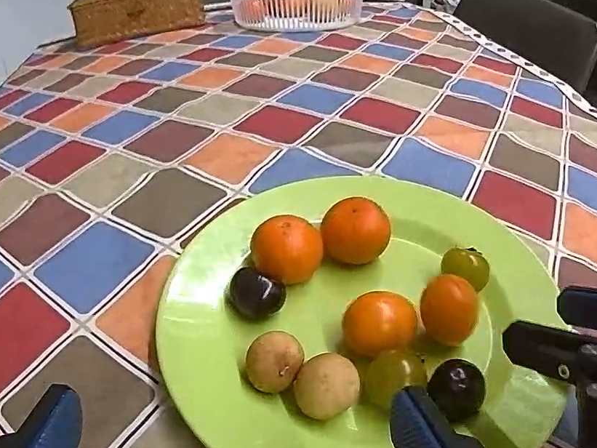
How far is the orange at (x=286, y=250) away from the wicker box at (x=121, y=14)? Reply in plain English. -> Approximately 72.0 cm.
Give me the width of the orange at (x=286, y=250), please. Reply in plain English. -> Just about 3.9 cm.
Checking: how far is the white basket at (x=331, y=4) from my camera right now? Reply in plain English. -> 63.1 cm or so.
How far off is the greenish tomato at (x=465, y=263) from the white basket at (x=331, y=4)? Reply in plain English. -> Just about 60.1 cm.
